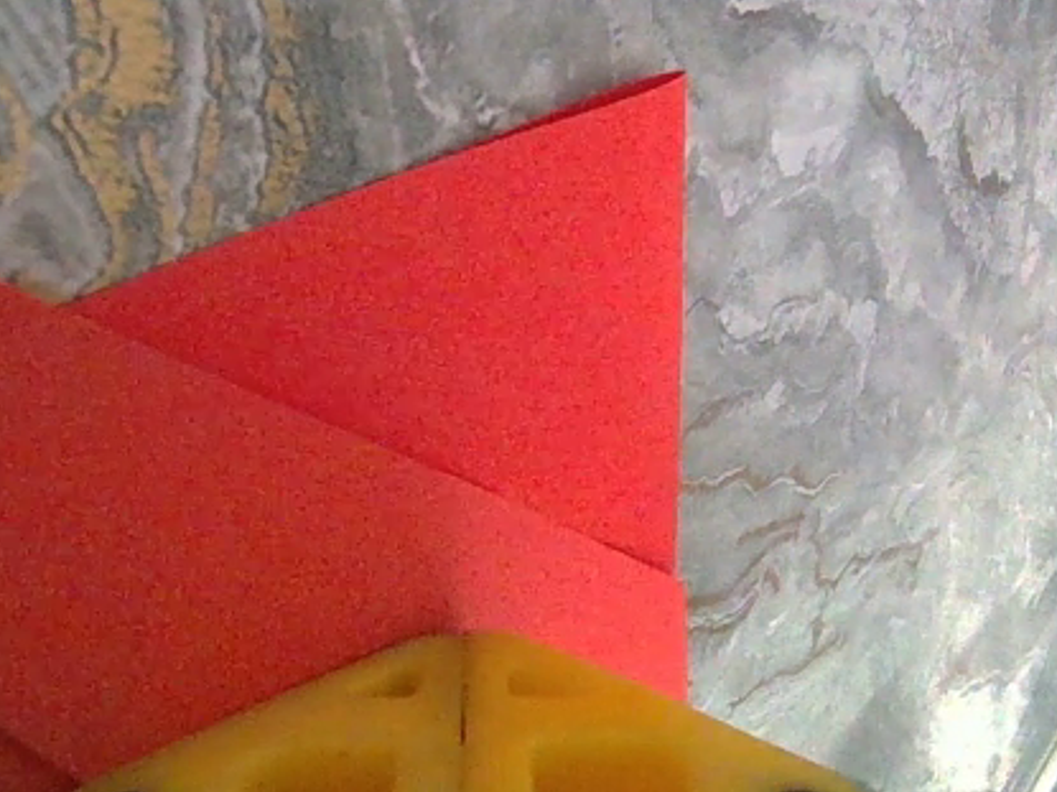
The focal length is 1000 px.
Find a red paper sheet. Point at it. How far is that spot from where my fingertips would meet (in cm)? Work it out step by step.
Where the fingertips would meet: pixel (454, 690), depth ≈ 9.3 cm
Red paper sheet: pixel (103, 541), depth ≈ 6.3 cm
Ahead = object depth - fingertip depth = 6.3 - 9.3 = -3.0 cm
Right of the fingertips ≈ -2.3 cm
Down from the fingertips ≈ -2.1 cm
Total distance = √(ahead² + right² + down²) = √((-3.0)² + (-2.3)² + (-2.1)²) = 4.3 cm
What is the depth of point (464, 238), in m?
0.079
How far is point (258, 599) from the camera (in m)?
0.072
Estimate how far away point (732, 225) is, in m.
0.113
